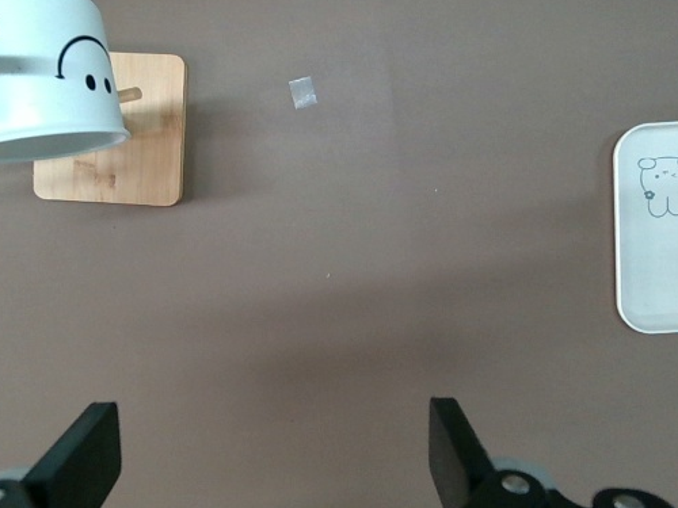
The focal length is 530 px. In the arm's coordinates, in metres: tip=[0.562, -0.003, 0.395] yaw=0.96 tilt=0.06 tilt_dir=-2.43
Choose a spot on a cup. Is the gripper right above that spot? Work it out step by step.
Cup: at (34, 67)
Spot straight below the gripper: (322, 242)
Offset right in the picture ≈ -0.143 m
Offset up in the picture ≈ 0.135 m
Picture right, in the arm's axes = (cos(yaw), sin(yaw)) = (cos(0.96), sin(0.96)) = (0.574, 0.819)
Picture up, in the arm's axes = (-sin(yaw), cos(yaw)) = (-0.819, 0.574)
Move = offset right × picture right + offset up × picture up = -0.143 × (0.574, 0.819) + 0.135 × (-0.819, 0.574) = (-0.193, -0.040) m
Goal = tip + move = (0.562, -0.003) + (-0.193, -0.040) = (0.369, -0.043) m
Distance to move = √((-0.193)² + (-0.040)²) = 0.197 m
Lined up (within 0.02 m)? 0.197 ≥ 0.02, so no
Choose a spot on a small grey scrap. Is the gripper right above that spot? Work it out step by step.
Small grey scrap: at (301, 94)
Spot straight below the gripper: (322, 242)
Offset right in the picture ≈ -0.019 m
Offset up in the picture ≈ 0.159 m
Picture right, in the arm's axes = (cos(yaw), sin(yaw)) = (cos(0.96), sin(0.96)) = (0.574, 0.819)
Picture up, in the arm's axes = (-sin(yaw), cos(yaw)) = (-0.819, 0.574)
Move = offset right × picture right + offset up × picture up = -0.019 × (0.574, 0.819) + 0.159 × (-0.819, 0.574) = (-0.141, 0.076) m
Goal = tip + move = (0.562, -0.003) + (-0.141, 0.076) = (0.421, 0.073) m
Distance to move = √((-0.141)² + 0.076²) = 0.160 m
Lined up (within 0.02 m)? 0.160 ≥ 0.02, so no
